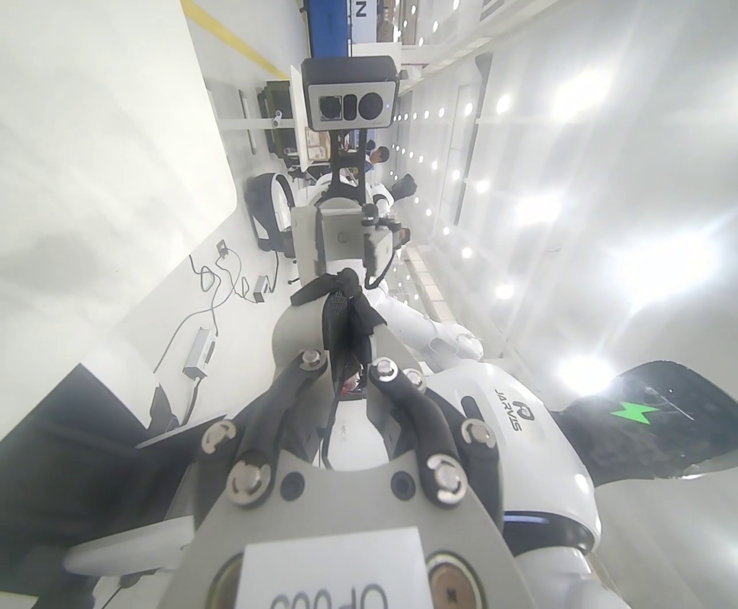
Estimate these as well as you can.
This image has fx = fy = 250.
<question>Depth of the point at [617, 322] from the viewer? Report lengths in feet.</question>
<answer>9.6</answer>
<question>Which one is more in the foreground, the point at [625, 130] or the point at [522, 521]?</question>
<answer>point at [522, 521]</answer>
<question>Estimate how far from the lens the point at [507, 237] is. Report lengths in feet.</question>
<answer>14.5</answer>
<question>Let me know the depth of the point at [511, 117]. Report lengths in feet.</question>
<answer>13.9</answer>
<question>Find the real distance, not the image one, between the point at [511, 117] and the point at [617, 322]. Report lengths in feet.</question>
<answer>11.6</answer>
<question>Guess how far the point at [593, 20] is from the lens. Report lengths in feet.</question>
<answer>9.9</answer>
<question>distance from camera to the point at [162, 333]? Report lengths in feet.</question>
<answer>4.1</answer>
